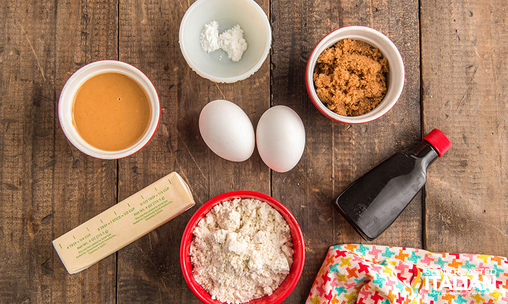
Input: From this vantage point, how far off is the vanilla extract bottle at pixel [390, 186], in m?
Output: 0.400
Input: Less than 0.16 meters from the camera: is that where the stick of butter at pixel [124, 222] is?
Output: Nope
